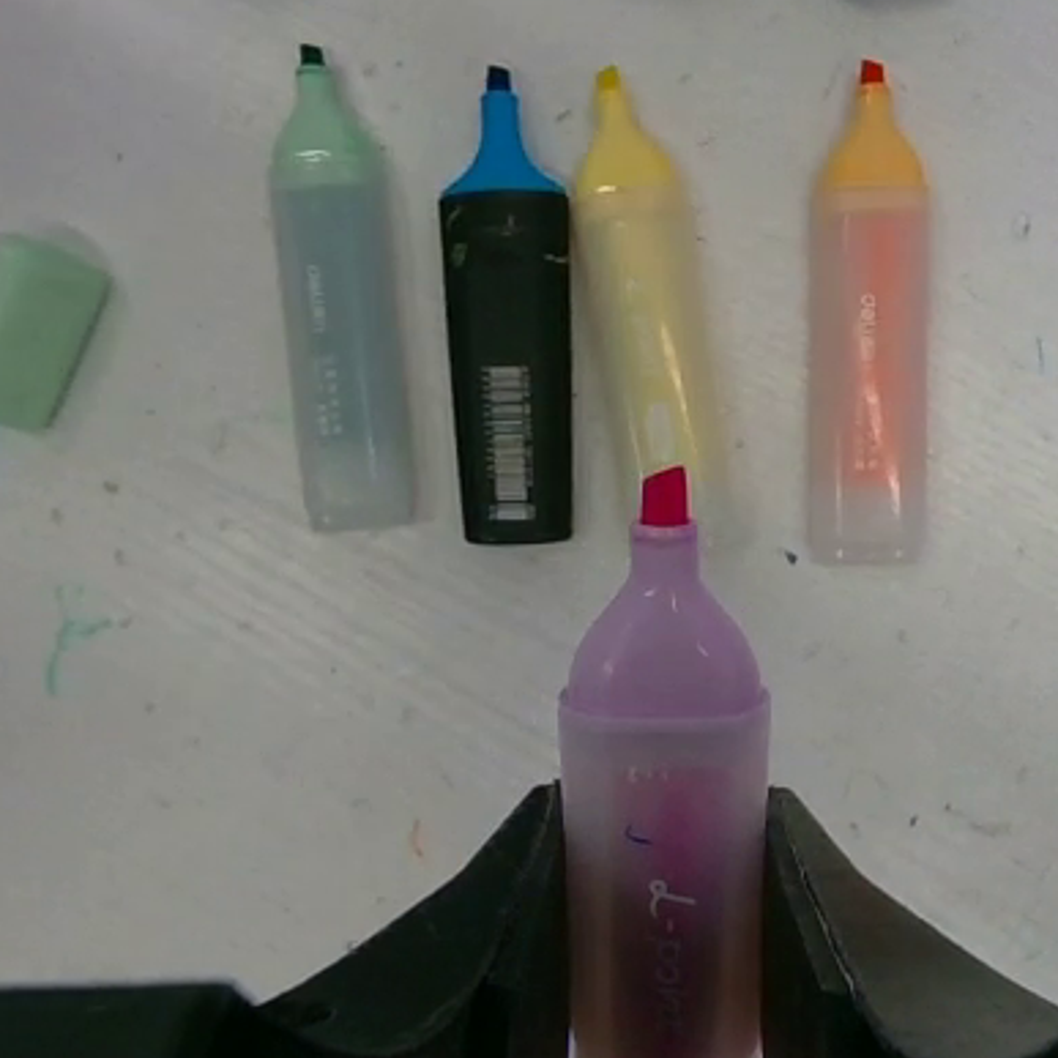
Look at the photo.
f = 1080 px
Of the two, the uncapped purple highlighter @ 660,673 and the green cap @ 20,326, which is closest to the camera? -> uncapped purple highlighter
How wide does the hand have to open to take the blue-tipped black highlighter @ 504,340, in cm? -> 2.6
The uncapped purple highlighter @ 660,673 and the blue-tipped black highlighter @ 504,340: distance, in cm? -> 13.3
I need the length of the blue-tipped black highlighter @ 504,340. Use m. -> 0.099
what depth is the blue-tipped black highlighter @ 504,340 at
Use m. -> 0.224
